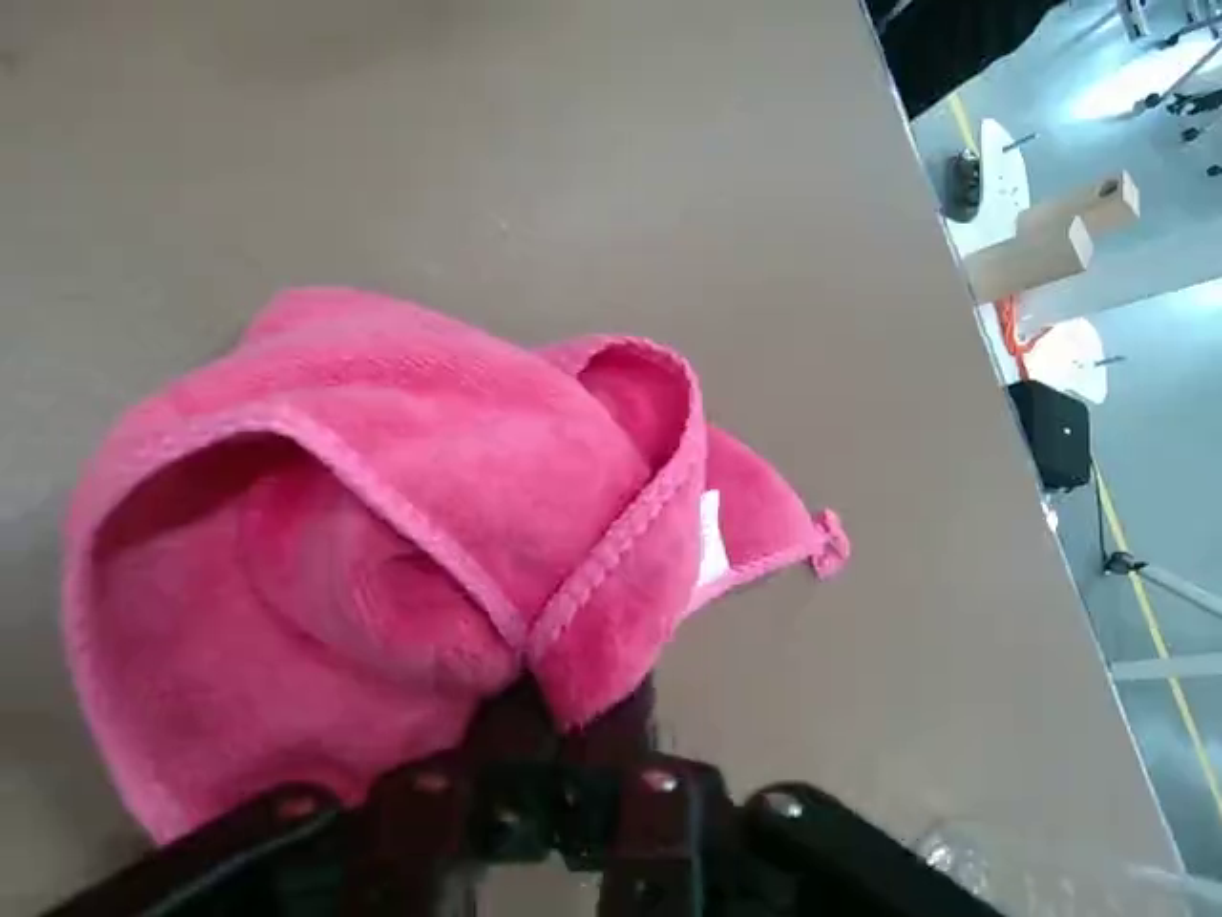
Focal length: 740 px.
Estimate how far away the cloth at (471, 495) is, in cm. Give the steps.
Real size ≈ 12.4 cm
Endpoints: (66, 634), (703, 416)
Apparent size = sqrt((703 - 66)^2 + (634 - 416)^2) = 673 px
Depth = focal length * real size / apparent size = 740 * 12.4 / 673 = 13.6 cm
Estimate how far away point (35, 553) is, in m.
0.13
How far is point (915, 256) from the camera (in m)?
0.34
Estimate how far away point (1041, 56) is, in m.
2.54
